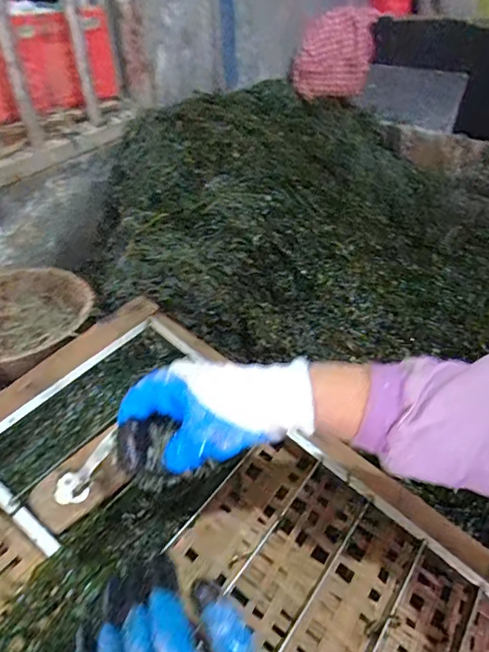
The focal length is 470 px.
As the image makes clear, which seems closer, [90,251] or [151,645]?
[151,645]

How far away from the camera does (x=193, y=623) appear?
0.31 metres

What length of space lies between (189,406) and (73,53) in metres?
0.64

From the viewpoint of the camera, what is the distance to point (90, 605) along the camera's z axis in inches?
14.68

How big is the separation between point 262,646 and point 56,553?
0.19 m

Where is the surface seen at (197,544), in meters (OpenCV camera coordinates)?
(-0.044, 0.204, 0.440)

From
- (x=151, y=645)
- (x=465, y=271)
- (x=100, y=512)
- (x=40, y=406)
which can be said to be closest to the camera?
(x=151, y=645)

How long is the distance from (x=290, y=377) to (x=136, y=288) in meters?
0.36

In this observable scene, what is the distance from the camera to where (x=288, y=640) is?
16.04 inches

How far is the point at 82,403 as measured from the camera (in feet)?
1.64

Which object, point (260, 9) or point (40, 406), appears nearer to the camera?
point (40, 406)

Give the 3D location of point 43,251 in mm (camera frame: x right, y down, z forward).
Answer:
(-326, -121, 759)

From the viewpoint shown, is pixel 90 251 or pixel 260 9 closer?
pixel 90 251

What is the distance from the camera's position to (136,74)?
84.0 cm

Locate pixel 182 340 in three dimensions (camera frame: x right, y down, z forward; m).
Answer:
(-0.075, 0.018, 0.568)

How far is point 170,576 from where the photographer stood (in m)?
0.34

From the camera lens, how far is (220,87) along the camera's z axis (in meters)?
1.00

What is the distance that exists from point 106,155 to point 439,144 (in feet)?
2.44

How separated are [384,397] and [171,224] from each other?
45.5 cm

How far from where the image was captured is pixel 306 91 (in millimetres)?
1131

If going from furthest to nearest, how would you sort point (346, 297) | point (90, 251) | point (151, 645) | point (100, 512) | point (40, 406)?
point (90, 251)
point (346, 297)
point (40, 406)
point (100, 512)
point (151, 645)

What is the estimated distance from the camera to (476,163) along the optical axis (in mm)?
1033

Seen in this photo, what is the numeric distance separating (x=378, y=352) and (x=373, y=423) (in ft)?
0.98
